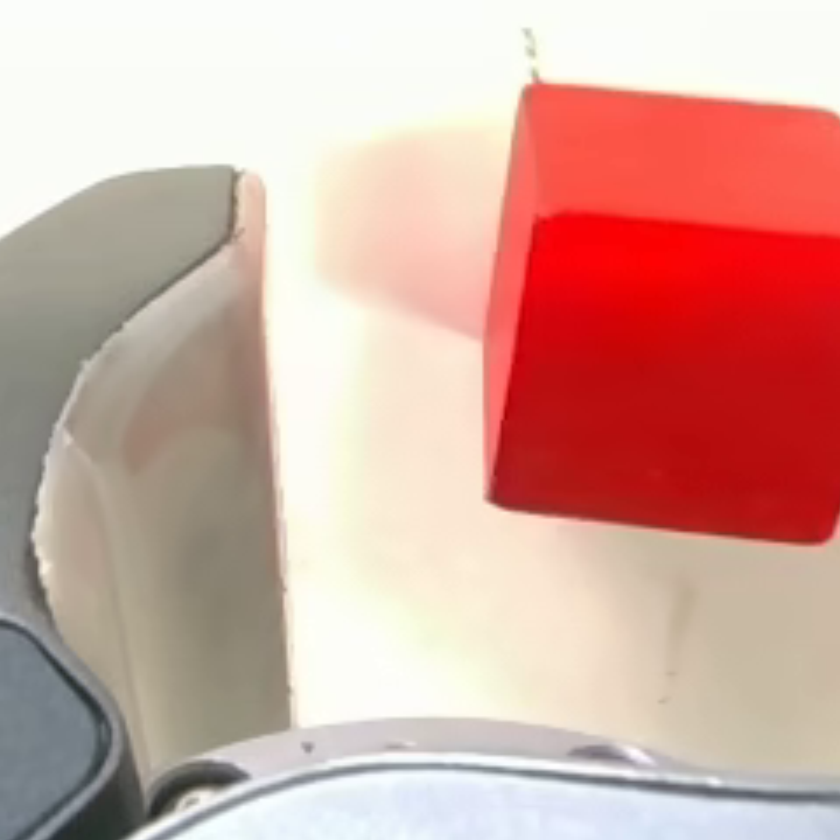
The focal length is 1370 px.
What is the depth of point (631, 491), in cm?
15.9
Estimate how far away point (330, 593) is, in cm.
22.4
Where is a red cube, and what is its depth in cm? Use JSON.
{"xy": [705, 264], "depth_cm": 14.4}
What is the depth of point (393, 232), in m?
0.191
